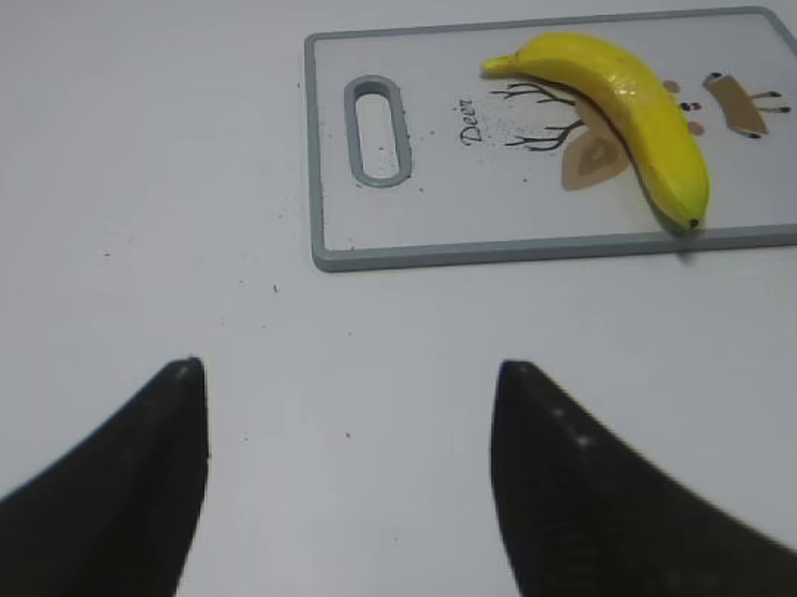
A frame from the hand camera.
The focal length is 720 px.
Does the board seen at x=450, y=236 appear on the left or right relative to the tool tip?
Right.

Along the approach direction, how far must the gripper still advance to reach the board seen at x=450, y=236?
Approx. 295 mm.

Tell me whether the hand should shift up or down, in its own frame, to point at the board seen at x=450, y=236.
Down.

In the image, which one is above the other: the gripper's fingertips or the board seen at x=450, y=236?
The board seen at x=450, y=236.

